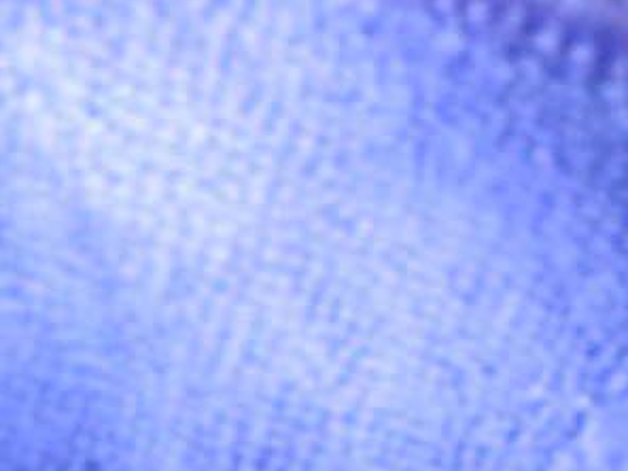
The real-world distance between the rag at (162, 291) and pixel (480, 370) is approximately 3.3cm.
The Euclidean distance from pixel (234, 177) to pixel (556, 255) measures 3.2cm.
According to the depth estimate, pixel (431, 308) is 9.7cm from the camera.
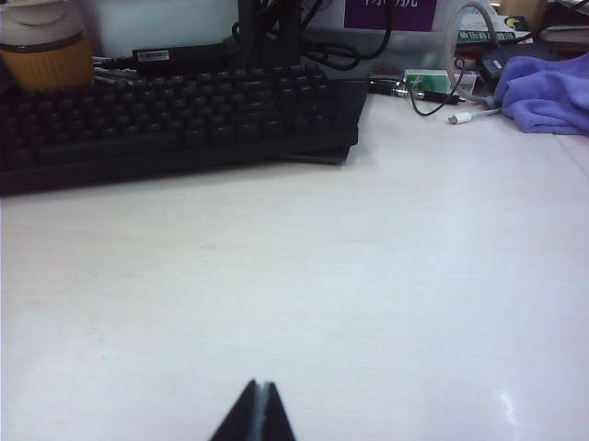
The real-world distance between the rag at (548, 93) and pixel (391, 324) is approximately 38.8cm.
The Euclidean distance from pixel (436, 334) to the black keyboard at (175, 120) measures 29.0cm.
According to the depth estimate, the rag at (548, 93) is 48.7cm from the camera.
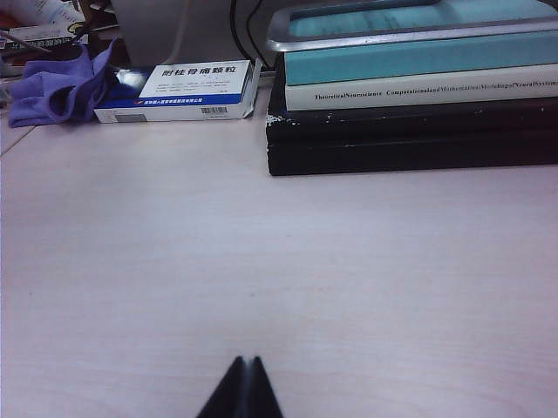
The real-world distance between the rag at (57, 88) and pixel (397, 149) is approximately 40.8cm.
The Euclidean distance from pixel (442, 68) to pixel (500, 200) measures 12.1cm.
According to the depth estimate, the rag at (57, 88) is 48.3cm from the camera.
